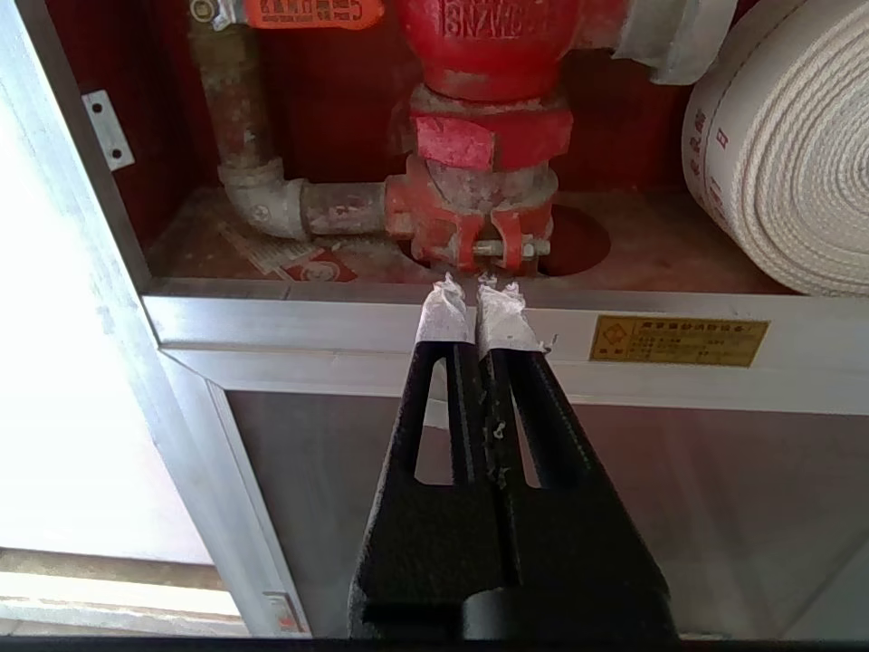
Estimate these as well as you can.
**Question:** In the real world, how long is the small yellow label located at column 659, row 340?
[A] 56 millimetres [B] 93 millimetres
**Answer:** [B] 93 millimetres

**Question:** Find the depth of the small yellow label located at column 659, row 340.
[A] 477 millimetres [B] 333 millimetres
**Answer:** [B] 333 millimetres

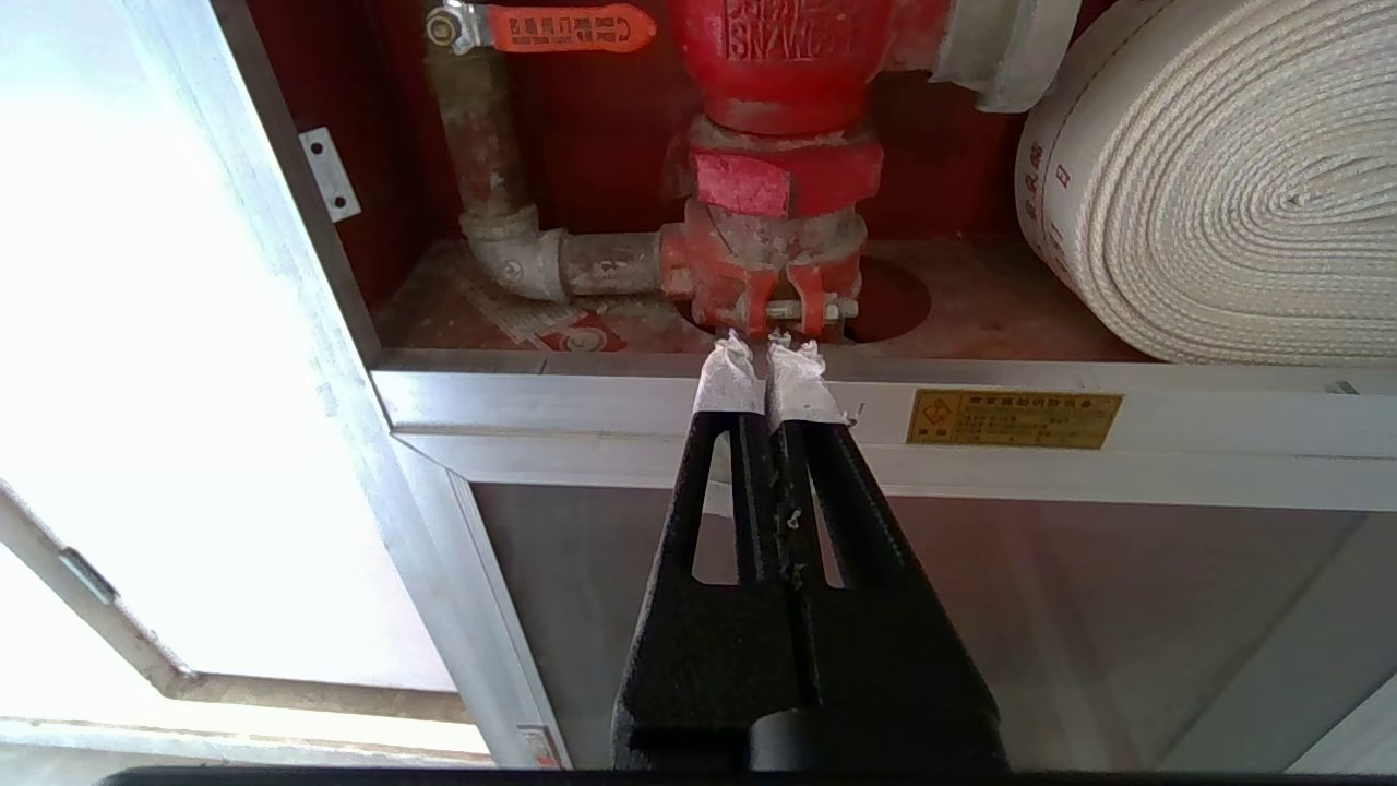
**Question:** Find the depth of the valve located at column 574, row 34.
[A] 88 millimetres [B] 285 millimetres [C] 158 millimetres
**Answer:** [B] 285 millimetres

